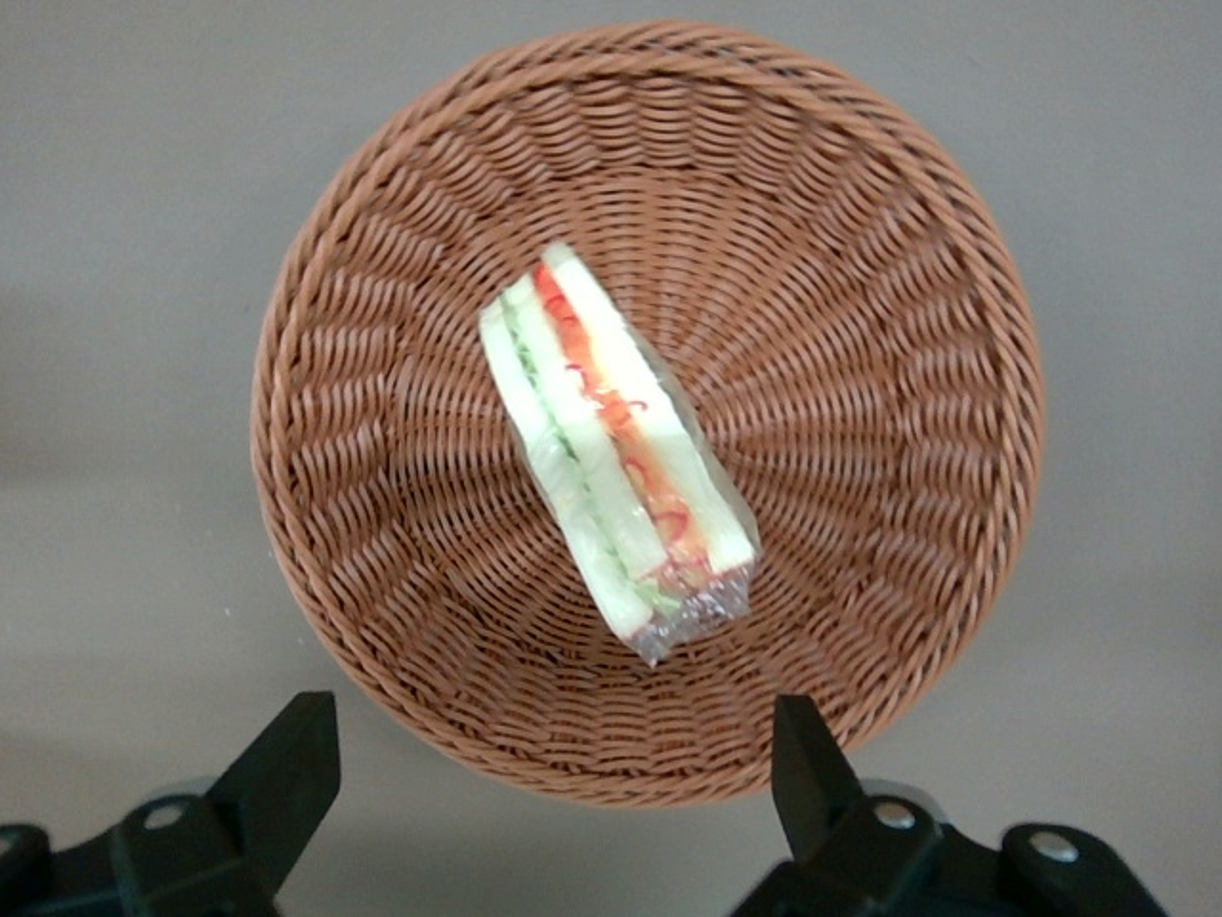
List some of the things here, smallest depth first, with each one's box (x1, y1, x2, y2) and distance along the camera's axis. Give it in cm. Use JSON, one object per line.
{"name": "wrapped sandwich", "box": [479, 245, 758, 665], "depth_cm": 20.9}
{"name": "brown wicker basket", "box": [252, 23, 1043, 806], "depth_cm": 30.5}

